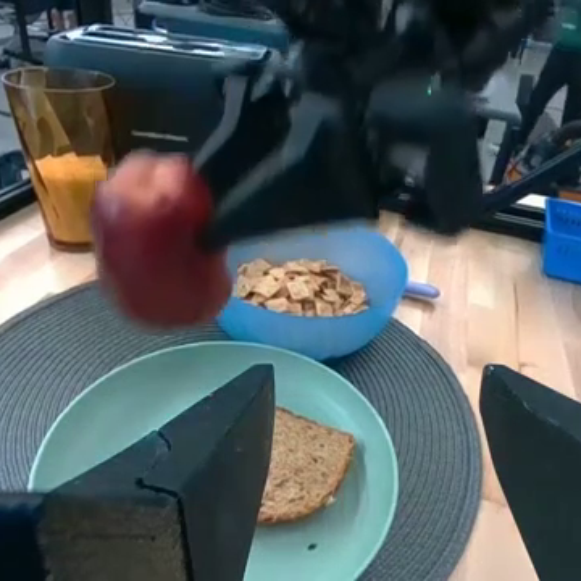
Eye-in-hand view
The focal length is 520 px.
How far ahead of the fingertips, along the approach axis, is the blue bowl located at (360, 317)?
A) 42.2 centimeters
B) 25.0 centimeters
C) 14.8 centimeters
B
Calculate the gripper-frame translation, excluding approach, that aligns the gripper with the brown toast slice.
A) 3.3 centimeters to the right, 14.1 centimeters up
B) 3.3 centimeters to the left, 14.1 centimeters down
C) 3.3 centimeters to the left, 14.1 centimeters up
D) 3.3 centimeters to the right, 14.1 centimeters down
B
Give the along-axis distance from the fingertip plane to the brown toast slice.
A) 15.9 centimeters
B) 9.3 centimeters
A
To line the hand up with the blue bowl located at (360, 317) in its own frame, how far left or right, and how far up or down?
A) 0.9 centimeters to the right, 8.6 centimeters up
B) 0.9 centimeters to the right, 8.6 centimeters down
B
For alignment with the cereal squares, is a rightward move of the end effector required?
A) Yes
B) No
B
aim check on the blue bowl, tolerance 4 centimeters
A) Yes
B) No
B
